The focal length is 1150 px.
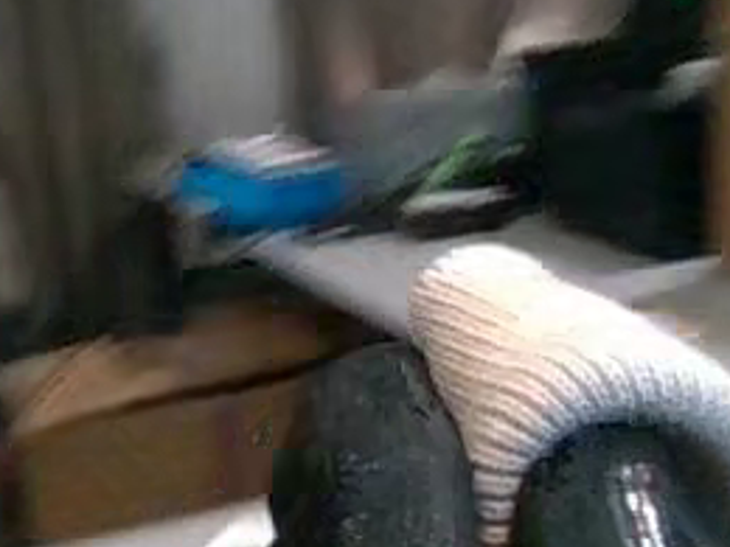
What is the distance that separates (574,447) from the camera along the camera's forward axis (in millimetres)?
75

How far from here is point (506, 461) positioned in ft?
0.252

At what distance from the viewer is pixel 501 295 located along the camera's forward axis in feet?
0.292

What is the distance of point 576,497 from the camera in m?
0.070

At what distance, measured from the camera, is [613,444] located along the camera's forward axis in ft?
0.244

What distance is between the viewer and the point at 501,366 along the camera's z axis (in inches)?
3.21

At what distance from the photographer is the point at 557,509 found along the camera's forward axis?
0.230 feet

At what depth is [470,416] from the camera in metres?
0.080
